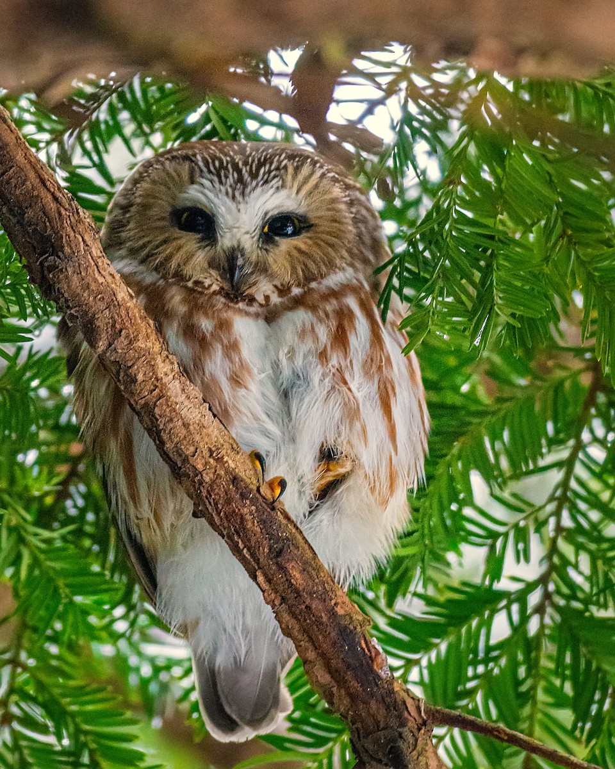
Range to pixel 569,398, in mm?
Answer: 395 mm
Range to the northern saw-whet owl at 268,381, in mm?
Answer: 376 mm
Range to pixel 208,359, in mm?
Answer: 370 mm
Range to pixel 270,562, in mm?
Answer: 317 mm
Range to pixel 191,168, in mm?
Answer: 379 mm
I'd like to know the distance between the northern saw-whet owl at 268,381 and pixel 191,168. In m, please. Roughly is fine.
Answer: 0.07 m
